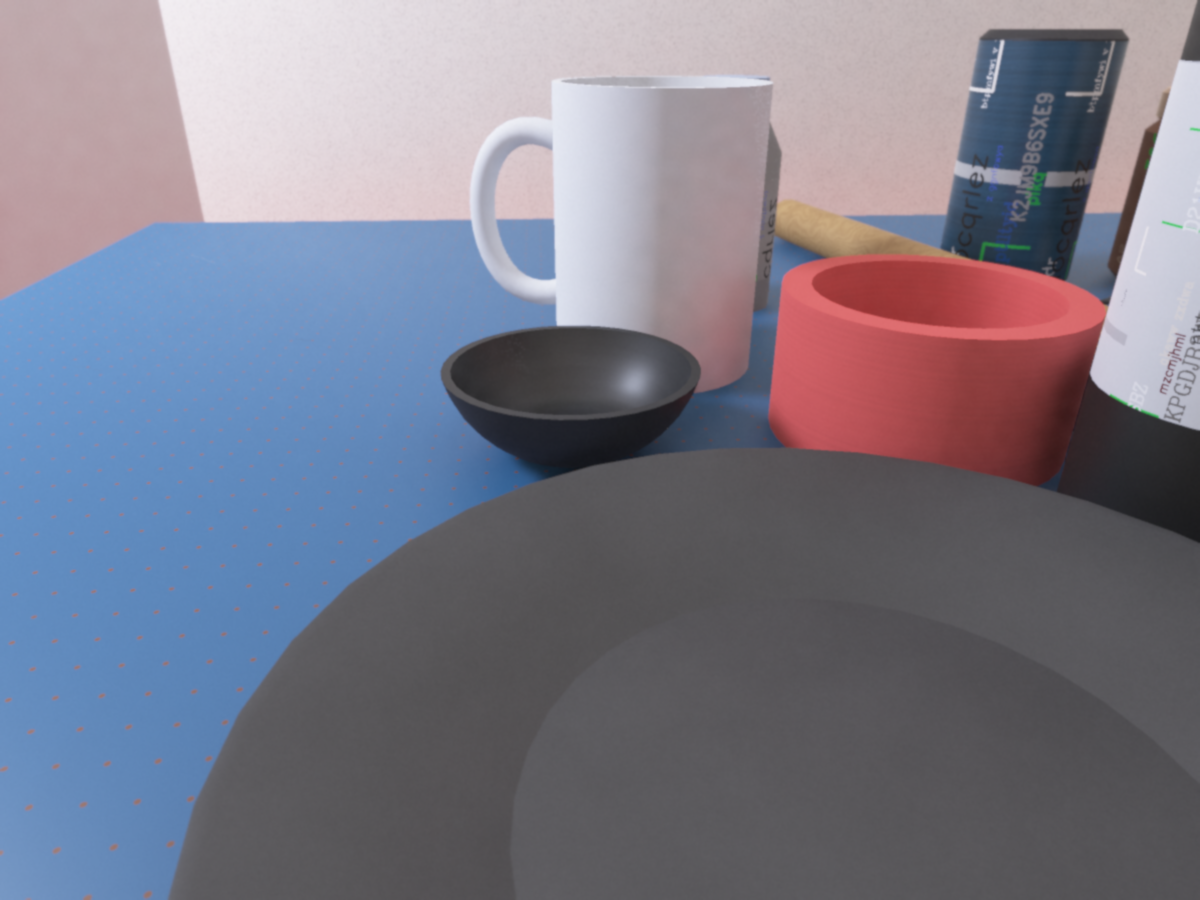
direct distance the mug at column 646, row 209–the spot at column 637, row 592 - 5.7 in
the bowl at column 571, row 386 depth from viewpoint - 11.6 in
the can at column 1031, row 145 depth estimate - 15.8 in
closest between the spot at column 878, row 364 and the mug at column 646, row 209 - the spot at column 878, row 364
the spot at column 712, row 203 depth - 11.0 in
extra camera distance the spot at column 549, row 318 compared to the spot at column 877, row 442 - 5.9 in
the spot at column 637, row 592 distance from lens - 7.4 in
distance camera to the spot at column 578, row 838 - 5.3 in
